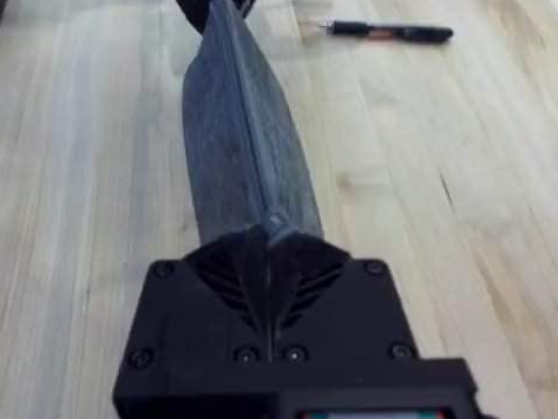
I want to know how far point (61, 95) is from point (104, 357). (in inches) Roughly is fine. Format: JSON
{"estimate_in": 9}
Depth difference? point (346, 191) vs. point (104, 357). (in inches) Roughly is fine. Format: JSON
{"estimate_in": 3}
What's the z-distance of point (516, 181) from the camera? (in inches) Roughly is fine. Format: JSON
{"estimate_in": 15}
depth of point (80, 388)
(in inches) Roughly is fine. Format: JSON
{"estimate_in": 10}
Can you tell how far point (23, 286) is from the camera? (in inches) Roughly is fine. Format: JSON
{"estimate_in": 11}
From the camera, how far is point (61, 95)? (in inches) Roughly is fine. Format: JSON
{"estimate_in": 14}
Point (23, 286) and point (378, 202): distance? (in inches) Roughly is fine. Format: JSON
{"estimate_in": 10}
